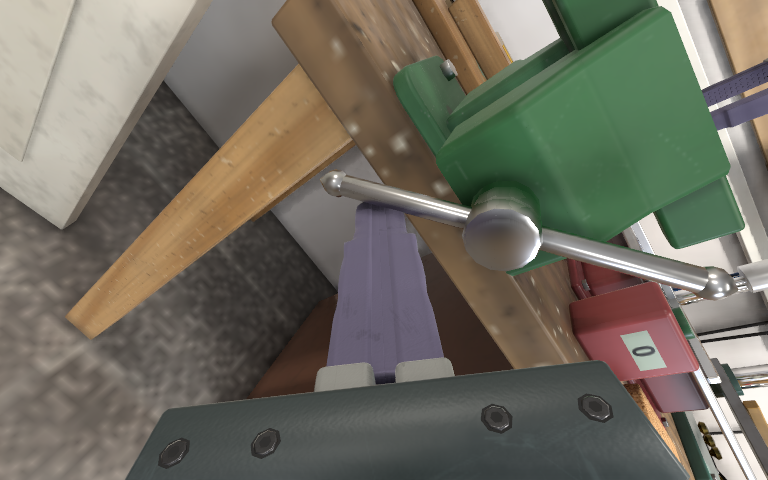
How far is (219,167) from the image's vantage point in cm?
35.7

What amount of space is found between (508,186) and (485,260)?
3.2 centimetres

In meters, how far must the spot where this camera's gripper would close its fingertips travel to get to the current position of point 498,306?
0.18

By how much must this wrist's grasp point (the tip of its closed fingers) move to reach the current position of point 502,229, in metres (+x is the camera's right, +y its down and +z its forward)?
(0.046, 0.008, -0.039)

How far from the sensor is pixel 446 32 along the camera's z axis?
14.83 inches

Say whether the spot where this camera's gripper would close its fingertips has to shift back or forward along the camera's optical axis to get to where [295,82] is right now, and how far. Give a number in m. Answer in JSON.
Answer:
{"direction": "forward", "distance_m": 0.114}

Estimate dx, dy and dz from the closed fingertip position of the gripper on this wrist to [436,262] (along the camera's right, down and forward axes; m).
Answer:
(0.139, 0.071, 0.728)

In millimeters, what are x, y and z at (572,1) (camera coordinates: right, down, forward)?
(74, -94, 136)

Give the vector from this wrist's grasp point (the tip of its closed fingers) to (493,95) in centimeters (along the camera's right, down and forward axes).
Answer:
(7.4, -8.4, 5.9)

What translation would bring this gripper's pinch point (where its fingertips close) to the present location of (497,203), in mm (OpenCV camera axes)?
(44, -2, -40)

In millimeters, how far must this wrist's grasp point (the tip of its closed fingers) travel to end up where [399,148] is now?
103

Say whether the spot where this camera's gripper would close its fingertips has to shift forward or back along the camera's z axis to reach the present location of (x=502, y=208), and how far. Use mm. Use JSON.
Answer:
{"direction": "back", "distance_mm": 42}

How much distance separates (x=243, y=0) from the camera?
2.924 ft

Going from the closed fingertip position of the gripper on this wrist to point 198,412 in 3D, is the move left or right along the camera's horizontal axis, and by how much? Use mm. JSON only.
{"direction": "left", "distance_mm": 32}

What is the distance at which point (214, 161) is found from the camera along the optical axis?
1.163 feet

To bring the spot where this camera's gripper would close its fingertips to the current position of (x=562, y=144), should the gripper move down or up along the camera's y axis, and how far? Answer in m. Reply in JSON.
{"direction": "up", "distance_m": 0.027}

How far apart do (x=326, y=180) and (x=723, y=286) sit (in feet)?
0.50

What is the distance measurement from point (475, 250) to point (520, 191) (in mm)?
30

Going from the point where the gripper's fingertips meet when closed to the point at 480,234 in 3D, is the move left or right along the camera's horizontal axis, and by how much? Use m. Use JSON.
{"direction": "right", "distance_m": 0.039}

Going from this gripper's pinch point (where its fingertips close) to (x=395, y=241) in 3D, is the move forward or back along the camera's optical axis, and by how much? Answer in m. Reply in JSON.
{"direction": "back", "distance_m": 0.043}
